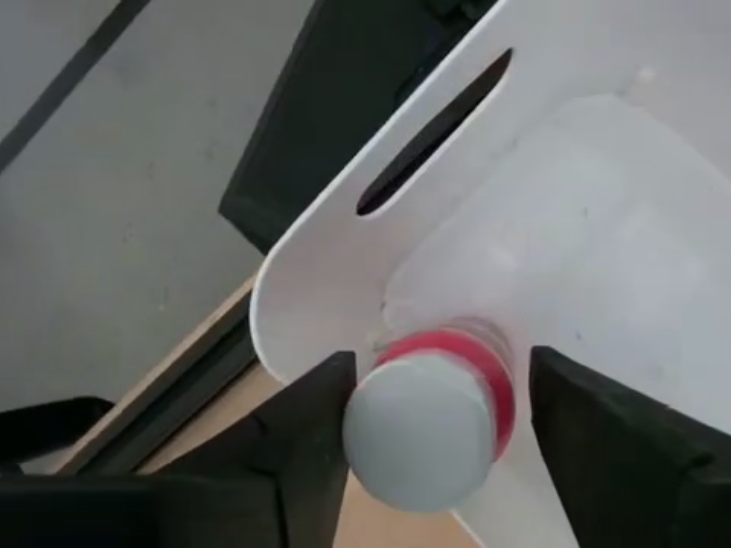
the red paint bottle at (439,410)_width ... 2.6 cm
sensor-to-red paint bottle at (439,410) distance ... 8.4 cm
